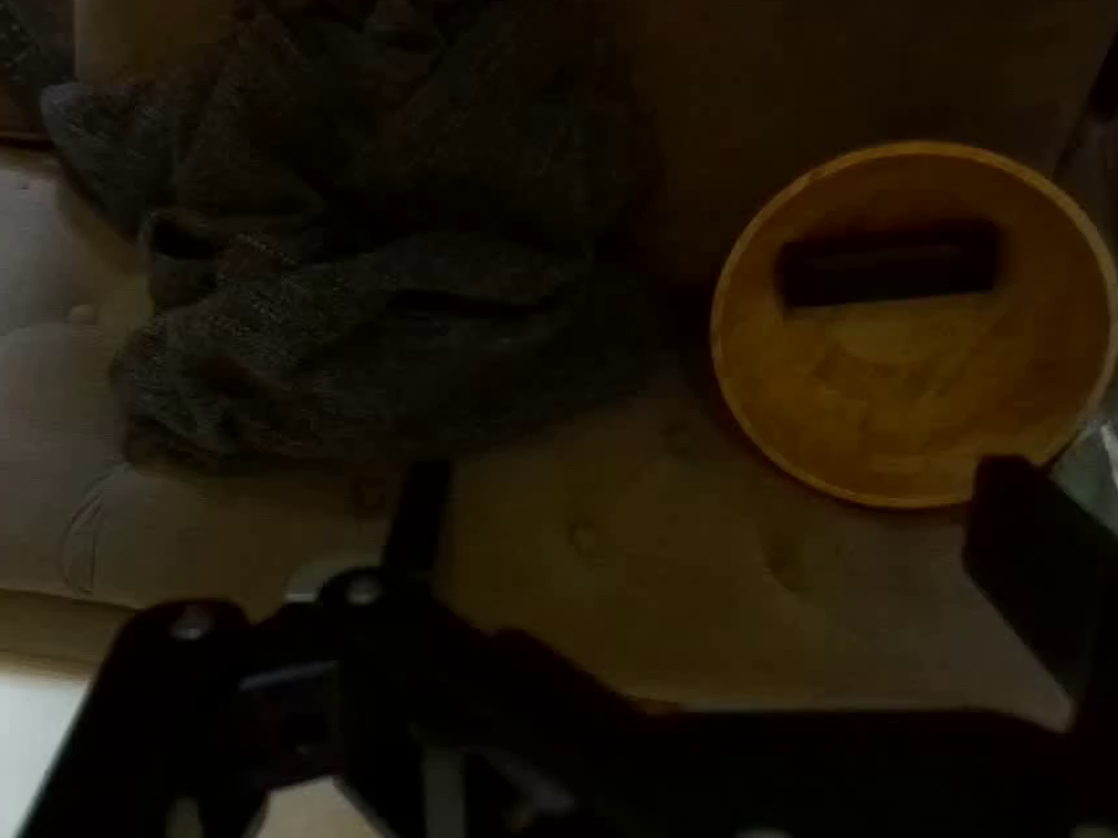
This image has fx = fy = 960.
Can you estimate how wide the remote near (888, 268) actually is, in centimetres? Best guess: 5.5 cm.
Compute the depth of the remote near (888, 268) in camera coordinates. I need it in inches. Looks like 29.6 in.
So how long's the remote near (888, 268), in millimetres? close to 168 mm
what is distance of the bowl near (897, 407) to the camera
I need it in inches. Maybe 31.9 in.
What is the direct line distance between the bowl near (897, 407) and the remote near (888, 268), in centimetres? They're about 12.8 cm apart.
